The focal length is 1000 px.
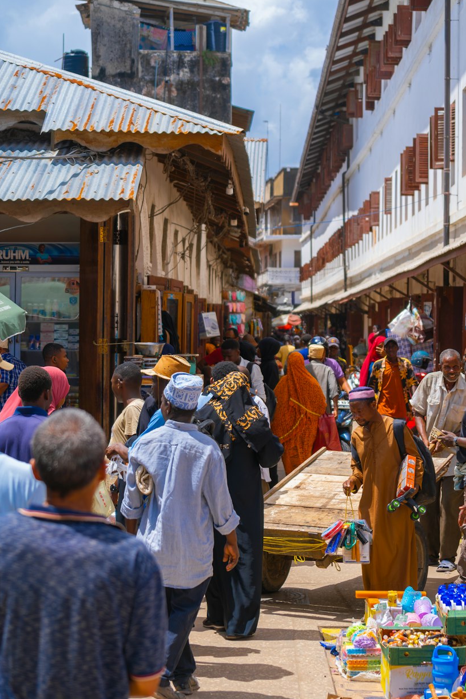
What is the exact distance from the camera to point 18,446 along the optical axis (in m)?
4.67

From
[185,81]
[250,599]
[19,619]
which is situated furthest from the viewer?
[185,81]

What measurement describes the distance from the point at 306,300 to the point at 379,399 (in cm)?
4862

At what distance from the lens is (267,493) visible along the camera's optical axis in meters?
8.42

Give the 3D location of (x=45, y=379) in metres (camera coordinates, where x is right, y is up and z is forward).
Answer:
(-0.92, -0.15, 4.92)

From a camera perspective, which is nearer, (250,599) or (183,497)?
(183,497)

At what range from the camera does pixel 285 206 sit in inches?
3063

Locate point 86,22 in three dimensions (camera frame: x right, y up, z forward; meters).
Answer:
(-3.66, 8.15, 24.95)

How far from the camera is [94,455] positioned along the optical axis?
101 inches

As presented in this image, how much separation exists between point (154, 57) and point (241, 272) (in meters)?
10.7

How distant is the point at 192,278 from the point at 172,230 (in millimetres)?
2873

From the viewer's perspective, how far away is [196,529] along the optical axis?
5.20 meters

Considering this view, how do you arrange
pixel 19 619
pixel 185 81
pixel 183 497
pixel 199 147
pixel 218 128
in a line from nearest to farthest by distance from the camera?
pixel 19 619 < pixel 183 497 < pixel 218 128 < pixel 199 147 < pixel 185 81

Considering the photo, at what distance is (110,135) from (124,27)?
15.0 meters

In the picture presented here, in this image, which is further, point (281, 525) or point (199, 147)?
point (199, 147)

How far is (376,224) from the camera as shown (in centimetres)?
2773

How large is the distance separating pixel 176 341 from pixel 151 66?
526 inches

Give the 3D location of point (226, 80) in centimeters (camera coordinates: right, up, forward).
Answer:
(-17, 653, 2433)

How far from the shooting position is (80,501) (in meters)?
2.55

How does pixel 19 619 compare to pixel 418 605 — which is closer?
pixel 19 619

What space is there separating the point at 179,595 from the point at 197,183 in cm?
908

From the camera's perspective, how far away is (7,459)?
11.2 ft

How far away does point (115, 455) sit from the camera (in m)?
6.30
